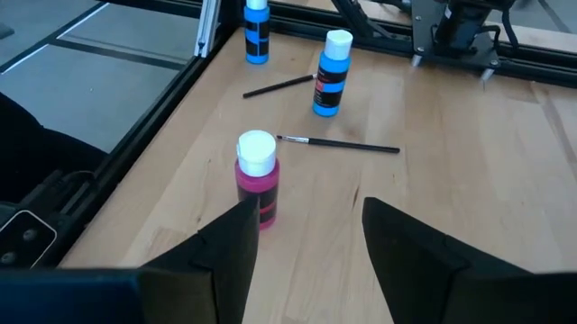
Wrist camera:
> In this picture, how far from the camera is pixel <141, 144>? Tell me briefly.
Somewhere near 12.8 inches.
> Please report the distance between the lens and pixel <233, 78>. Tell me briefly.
Approximately 16.0 inches.
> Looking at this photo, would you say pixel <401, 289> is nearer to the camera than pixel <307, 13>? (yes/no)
Yes
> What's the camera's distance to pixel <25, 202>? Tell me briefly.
Approximately 8.6 inches.
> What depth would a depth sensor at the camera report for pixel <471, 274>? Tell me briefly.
Pixel <471, 274> sits about 2.2 inches away.
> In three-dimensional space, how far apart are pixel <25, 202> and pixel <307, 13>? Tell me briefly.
That's roughly 18.2 inches.
